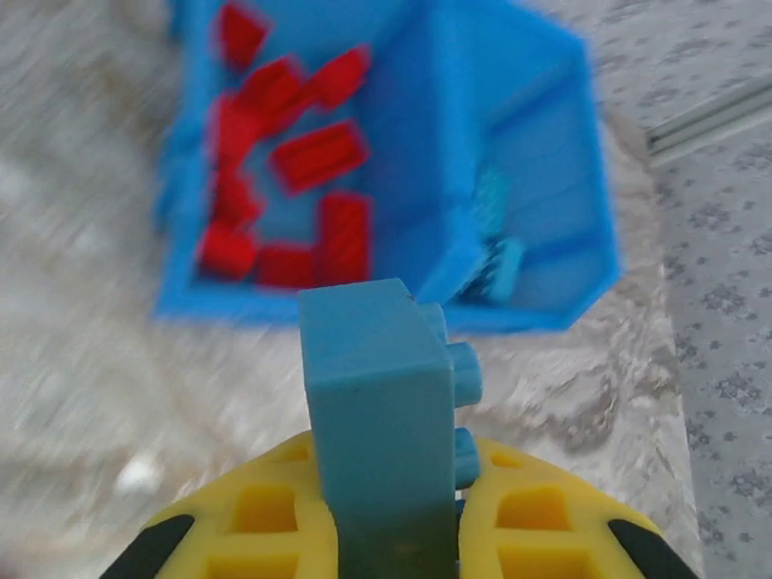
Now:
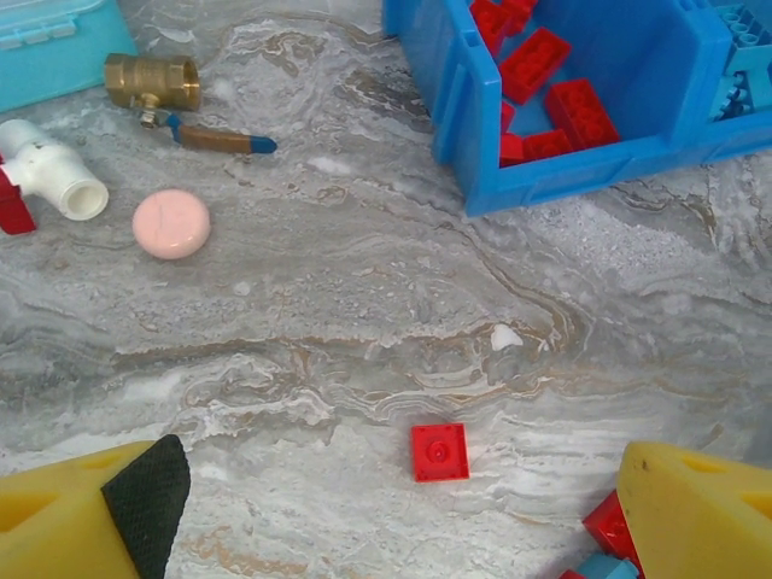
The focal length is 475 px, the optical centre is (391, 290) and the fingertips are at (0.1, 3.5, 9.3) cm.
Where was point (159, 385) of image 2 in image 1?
out of view
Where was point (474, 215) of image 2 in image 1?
[164, 314]
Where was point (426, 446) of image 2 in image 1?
out of view
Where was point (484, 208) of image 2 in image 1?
[174, 311]
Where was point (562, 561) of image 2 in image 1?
out of view
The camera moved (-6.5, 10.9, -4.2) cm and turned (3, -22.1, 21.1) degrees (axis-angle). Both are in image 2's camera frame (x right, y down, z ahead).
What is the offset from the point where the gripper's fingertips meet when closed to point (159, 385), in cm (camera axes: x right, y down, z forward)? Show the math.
In image 1: out of view, so can't triangulate
Depth by eye ≈ 29.2 cm
Right of the camera ≈ -14.4 cm
Down from the camera ≈ 5.9 cm
Offset = (right, down, depth) − fingertips = (-14.4, 5.9, 29.2) − (0.1, 3.5, 9.3) = (-14.5, 2.4, 19.9) cm
Between the fingers? no
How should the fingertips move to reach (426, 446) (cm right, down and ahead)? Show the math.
In image 1: out of view, so can't triangulate
Depth by eye ≈ 28.0 cm
Right of the camera = (x − centre x) × depth / focal length = (426 − 391) × 28.0 / 475 = 2.1 cm
Down from the camera = (y − centre y) × depth / focal length = (446 − 290) × 28.0 / 475 = 9.2 cm
Offset = (right, down, depth) − fingertips = (2.1, 9.2, 28.0) − (0.1, 3.5, 9.3) = (2.0, 5.7, 18.7) cm
Between the fingers? no
